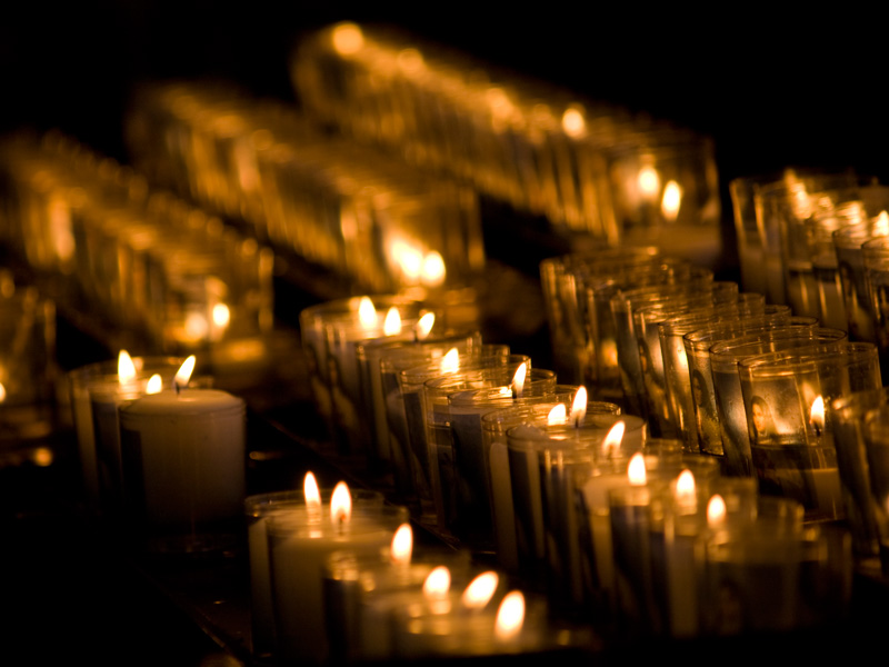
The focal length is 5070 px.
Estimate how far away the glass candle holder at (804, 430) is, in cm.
210.1
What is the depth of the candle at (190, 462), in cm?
224.1
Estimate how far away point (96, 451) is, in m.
2.304
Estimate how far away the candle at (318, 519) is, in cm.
210.6
